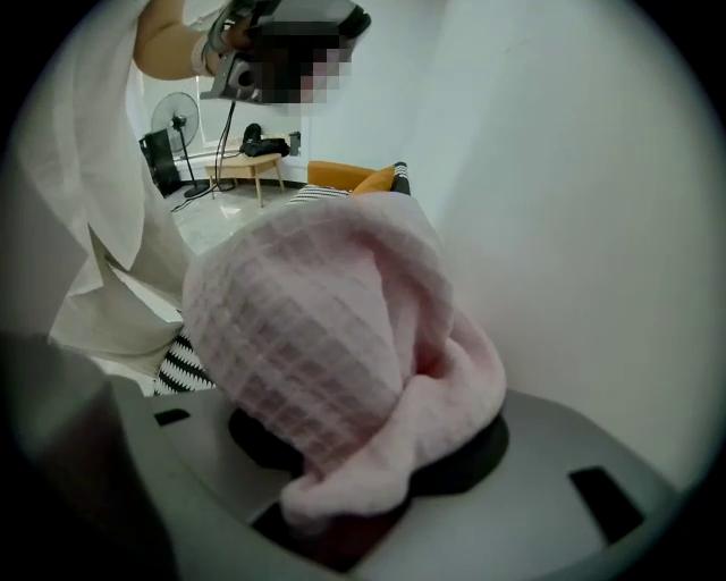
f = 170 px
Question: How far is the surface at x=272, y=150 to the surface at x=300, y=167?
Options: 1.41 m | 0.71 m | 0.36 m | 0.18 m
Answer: 0.36 m

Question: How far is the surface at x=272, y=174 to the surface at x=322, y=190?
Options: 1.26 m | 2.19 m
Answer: 1.26 m

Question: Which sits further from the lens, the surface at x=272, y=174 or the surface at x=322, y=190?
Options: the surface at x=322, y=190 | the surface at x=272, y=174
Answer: the surface at x=272, y=174

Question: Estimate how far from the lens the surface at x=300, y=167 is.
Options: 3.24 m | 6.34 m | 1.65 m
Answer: 1.65 m

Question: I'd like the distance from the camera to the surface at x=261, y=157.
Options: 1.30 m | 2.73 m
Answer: 1.30 m

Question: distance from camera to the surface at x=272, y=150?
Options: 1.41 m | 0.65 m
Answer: 1.41 m

